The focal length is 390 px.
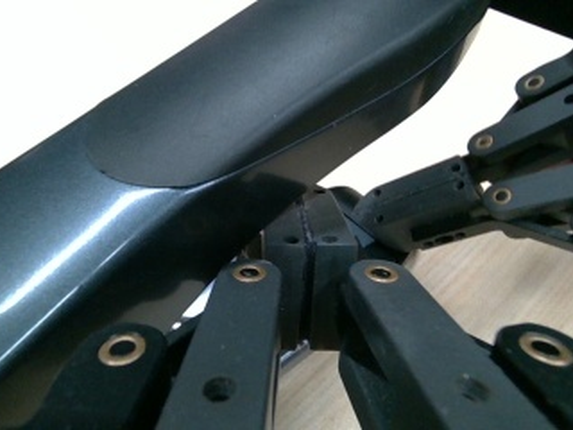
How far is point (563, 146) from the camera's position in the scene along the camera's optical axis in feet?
0.380

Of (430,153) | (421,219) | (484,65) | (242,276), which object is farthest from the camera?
(484,65)

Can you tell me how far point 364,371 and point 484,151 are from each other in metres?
0.079

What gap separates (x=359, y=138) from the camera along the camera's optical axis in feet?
0.287

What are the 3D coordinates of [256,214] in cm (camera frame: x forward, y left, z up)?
(8.3, 0.6, 0.0)

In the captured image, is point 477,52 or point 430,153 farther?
point 477,52

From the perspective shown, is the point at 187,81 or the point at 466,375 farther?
the point at 187,81

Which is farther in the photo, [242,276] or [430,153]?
[430,153]

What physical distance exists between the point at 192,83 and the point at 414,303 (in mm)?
69

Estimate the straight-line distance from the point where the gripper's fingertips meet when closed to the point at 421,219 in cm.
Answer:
4.2

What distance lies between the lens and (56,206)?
8.2 centimetres

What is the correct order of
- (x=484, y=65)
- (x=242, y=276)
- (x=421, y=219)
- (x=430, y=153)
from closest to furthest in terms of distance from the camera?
(x=242, y=276)
(x=421, y=219)
(x=430, y=153)
(x=484, y=65)

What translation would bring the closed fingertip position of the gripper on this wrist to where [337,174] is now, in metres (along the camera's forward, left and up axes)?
(0.089, -0.022, 0.023)

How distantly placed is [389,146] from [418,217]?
0.101m

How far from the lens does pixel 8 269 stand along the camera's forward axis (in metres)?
0.074

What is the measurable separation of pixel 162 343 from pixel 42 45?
0.291 m

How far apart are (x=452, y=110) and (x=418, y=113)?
2.3cm

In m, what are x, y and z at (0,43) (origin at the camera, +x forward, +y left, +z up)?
(0.262, 0.202, 0.121)

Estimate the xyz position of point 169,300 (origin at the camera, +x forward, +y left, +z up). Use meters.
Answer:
(0.081, 0.025, -0.018)

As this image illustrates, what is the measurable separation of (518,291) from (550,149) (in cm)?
7.1

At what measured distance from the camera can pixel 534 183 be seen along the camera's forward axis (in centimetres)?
10.6

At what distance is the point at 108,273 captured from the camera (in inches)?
3.08

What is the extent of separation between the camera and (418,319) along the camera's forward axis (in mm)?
64

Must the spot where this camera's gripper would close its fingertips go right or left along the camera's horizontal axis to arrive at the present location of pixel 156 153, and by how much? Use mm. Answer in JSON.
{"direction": "left", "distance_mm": 33}

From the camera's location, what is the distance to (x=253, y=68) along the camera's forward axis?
9.1 centimetres

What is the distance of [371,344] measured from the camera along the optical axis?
68 mm

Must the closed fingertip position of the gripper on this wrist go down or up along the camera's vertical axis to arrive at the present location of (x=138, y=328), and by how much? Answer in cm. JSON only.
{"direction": "down", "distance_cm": 1.7}
